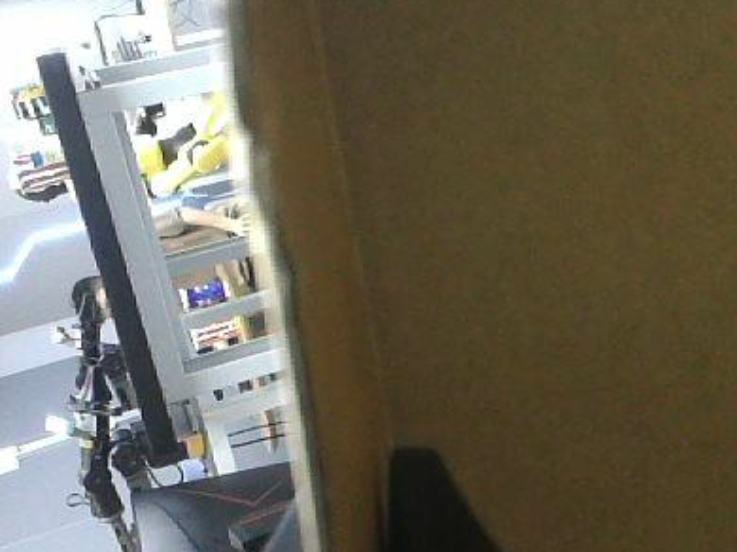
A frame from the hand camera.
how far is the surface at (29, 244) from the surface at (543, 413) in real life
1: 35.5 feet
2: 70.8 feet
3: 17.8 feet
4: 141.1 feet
3
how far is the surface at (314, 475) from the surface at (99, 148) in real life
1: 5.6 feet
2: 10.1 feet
1
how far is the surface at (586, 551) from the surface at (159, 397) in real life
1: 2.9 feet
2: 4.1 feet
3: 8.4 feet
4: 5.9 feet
4
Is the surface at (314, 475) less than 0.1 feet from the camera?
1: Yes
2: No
2
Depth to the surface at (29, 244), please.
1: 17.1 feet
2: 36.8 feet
1
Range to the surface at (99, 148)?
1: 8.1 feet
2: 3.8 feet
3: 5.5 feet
3
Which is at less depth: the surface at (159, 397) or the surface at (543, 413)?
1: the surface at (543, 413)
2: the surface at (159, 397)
1
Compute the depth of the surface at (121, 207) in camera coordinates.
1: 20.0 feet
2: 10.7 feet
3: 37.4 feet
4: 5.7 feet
4
